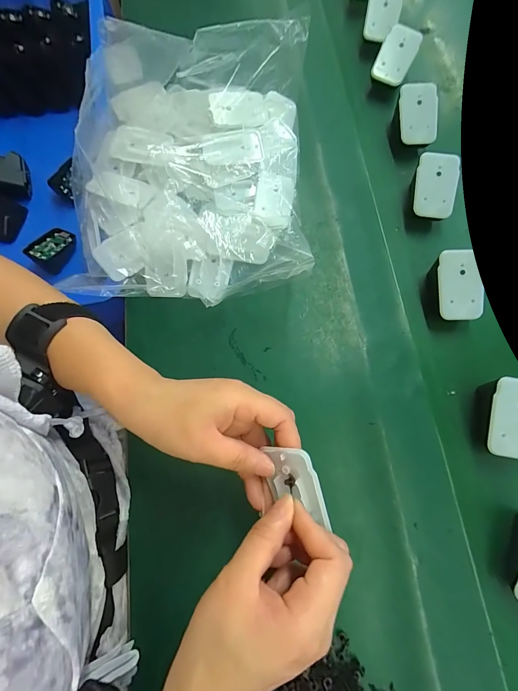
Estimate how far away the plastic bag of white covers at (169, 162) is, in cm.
32.5
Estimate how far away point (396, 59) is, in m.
0.382
